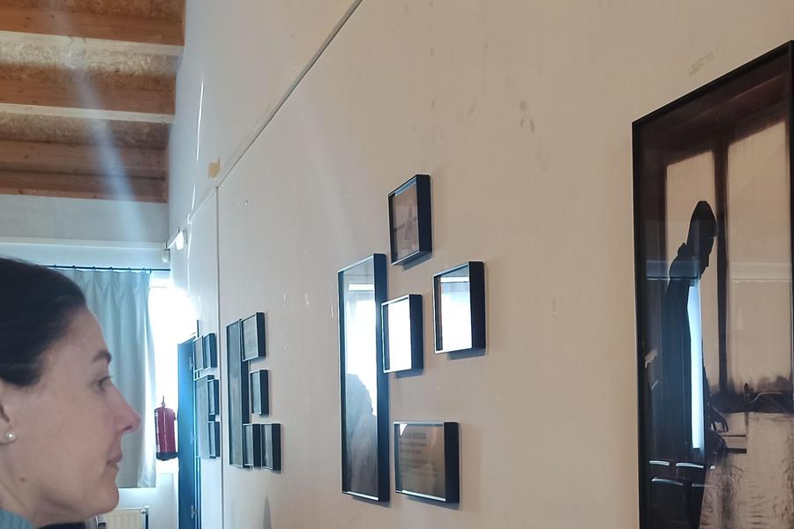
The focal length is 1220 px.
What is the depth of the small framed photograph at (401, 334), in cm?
327.9
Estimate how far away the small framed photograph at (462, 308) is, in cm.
284.0
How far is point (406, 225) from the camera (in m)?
3.191
